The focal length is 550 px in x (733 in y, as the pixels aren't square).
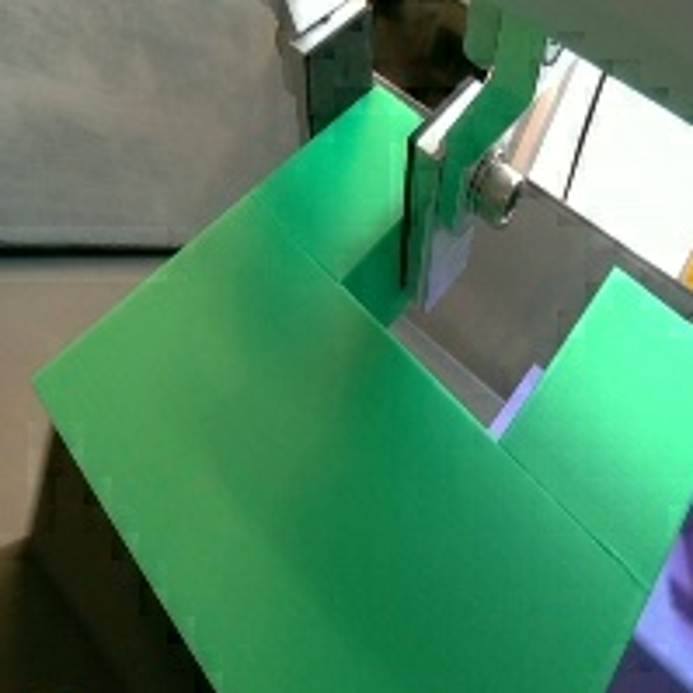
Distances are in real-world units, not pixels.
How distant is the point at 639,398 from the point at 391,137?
0.235ft

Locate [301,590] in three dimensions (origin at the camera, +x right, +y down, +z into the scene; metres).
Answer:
(-0.007, 0.029, 0.088)

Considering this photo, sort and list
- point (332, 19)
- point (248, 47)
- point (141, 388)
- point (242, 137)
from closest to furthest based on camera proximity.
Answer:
point (141, 388) < point (332, 19) < point (242, 137) < point (248, 47)

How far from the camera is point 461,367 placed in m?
0.532

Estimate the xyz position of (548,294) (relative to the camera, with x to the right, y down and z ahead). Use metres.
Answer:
(0.190, -0.037, 0.508)

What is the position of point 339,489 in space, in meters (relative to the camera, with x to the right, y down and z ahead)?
(-0.001, 0.019, 0.095)

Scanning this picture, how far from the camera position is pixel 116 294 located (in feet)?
1.048

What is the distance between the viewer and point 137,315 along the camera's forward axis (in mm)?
111

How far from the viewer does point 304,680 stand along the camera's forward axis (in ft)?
0.272

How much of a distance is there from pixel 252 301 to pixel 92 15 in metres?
0.334

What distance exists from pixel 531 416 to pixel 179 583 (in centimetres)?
6.6

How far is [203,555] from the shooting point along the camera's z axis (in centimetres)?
9.1

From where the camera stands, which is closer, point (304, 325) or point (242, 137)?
point (304, 325)

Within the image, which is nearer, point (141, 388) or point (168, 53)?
point (141, 388)

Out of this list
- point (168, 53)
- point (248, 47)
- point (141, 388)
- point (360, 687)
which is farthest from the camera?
point (248, 47)

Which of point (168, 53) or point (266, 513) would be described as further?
point (168, 53)

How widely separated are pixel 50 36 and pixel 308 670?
353mm

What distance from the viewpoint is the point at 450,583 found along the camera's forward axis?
0.088 m

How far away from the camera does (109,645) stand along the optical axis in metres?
0.156

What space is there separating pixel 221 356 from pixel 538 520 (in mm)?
62

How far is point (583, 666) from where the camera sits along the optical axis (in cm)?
8.3

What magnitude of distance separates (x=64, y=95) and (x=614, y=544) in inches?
13.94

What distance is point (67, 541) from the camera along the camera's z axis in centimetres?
16.1
